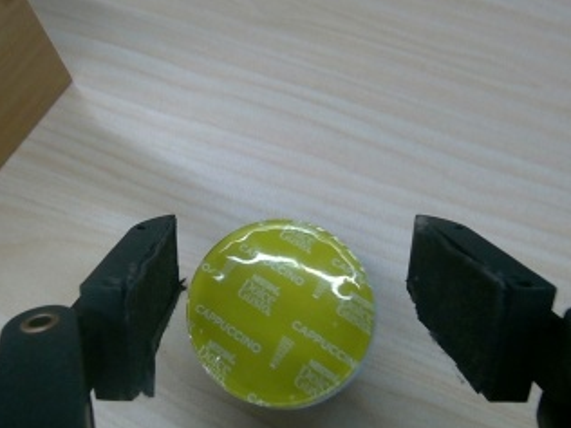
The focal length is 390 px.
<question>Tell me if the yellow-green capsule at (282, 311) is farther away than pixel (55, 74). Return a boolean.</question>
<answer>False</answer>
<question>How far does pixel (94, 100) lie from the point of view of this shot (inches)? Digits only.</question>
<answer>7.1</answer>
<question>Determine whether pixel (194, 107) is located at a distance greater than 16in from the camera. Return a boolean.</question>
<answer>False</answer>
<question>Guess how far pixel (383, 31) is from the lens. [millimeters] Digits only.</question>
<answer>213</answer>
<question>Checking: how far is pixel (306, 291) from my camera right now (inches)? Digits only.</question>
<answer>4.3</answer>
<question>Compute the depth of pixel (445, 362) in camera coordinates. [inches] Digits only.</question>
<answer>5.6</answer>
